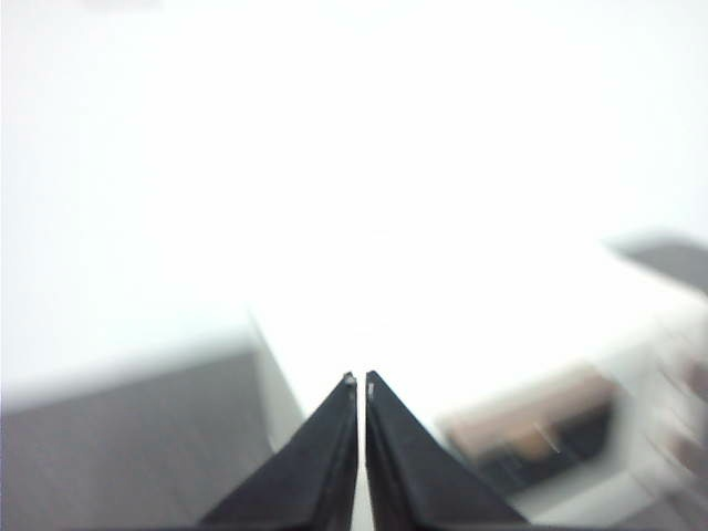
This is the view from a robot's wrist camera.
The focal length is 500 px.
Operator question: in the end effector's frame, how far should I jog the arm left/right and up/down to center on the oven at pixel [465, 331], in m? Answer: Move the gripper 0.083 meters right and 0.120 meters down.
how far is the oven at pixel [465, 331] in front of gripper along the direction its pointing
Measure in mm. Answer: 247 millimeters ahead.
